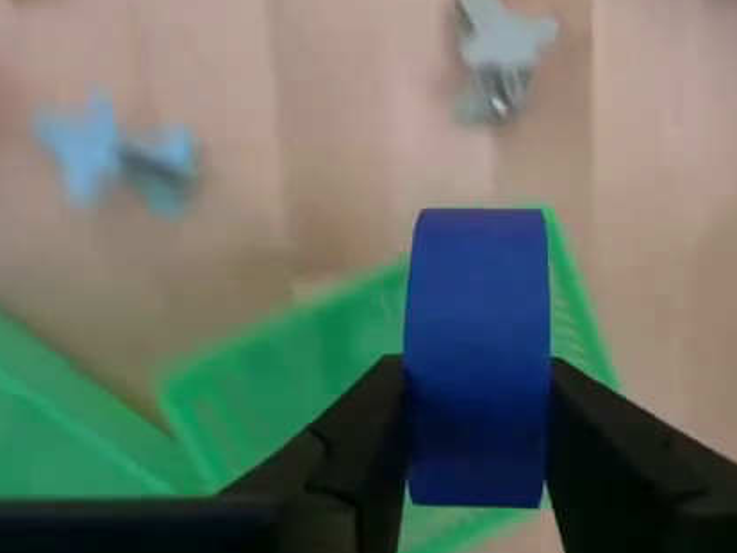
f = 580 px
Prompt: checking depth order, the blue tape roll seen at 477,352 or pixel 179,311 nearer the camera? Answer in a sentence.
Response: Between the blue tape roll seen at 477,352 and pixel 179,311, the one more in the foreground is the blue tape roll seen at 477,352.

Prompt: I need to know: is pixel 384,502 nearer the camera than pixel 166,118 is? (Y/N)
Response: Y.

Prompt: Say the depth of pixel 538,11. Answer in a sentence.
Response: The distance between the camera and pixel 538,11 comes out to 24.5 centimeters.

